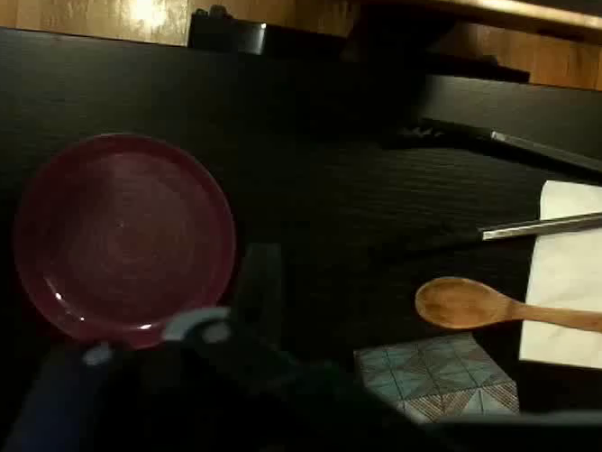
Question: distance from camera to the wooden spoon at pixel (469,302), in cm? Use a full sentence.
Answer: The distance from the camera to the wooden spoon at pixel (469,302) is 59.0 cm.

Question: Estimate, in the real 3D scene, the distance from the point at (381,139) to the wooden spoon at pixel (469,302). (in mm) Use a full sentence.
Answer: The vector from the point at (381,139) to the wooden spoon at pixel (469,302) has a length of 166 mm.

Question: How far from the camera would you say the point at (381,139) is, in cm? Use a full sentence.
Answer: The camera sees the point at (381,139) at a depth of 58.5 cm.

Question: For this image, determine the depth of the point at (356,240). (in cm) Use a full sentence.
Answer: Seen from the camera, the point at (356,240) lies at a depth of 59.5 cm.

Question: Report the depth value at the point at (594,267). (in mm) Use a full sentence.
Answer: The point at (594,267) appears at a camera distance of 594 mm.

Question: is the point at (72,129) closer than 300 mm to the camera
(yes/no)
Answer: no

